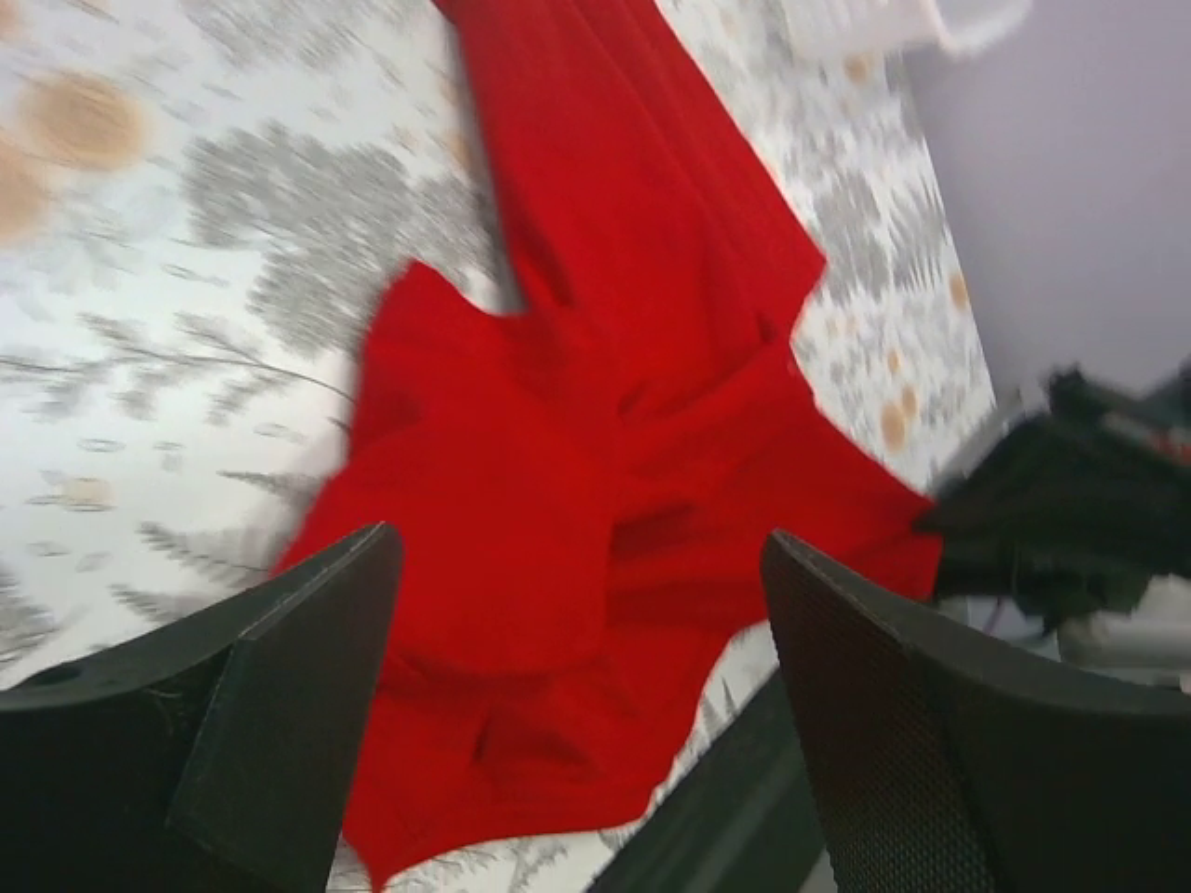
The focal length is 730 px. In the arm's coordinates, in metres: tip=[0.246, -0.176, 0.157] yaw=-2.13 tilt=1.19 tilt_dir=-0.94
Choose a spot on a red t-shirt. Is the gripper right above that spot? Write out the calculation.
Red t-shirt: at (596, 374)
Where the gripper would land: (298, 554)
Offset right in the picture ~ 0.112 m
Offset up in the picture ~ 0.078 m
Picture right, in the arm's axes = (cos(yaw), sin(yaw)) = (cos(-2.13), sin(-2.13)) = (-0.531, -0.848)
Picture up, in the arm's axes = (-sin(yaw), cos(yaw)) = (0.848, -0.531)
Move = offset right * picture right + offset up * picture up = 0.112 * (-0.531, -0.848) + 0.078 * (0.848, -0.531) = (0.007, -0.136) m
Target = tip + move = (0.246, -0.176) + (0.007, -0.136) = (0.253, -0.312) m
Length of the move = sqrt(0.007**2 + (-0.136)**2) = 0.136 m
Lined up (within 0.02 m)? 0.136 >= 0.02, so no
